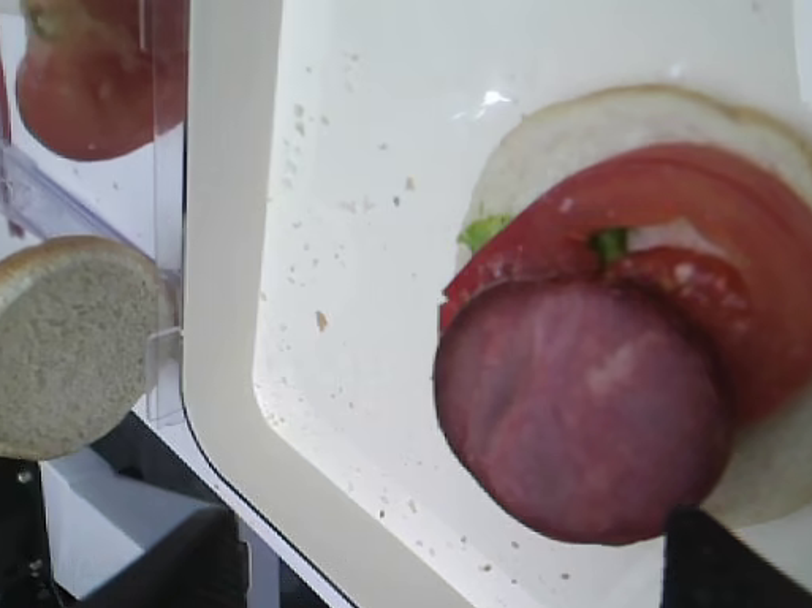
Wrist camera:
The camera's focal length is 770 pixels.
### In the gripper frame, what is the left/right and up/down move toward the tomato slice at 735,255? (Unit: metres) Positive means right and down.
[0.048, -0.042]

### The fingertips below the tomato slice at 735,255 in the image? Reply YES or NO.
YES

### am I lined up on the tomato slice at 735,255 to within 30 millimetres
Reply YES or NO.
NO

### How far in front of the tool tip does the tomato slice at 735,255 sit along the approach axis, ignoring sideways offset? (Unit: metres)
0.029

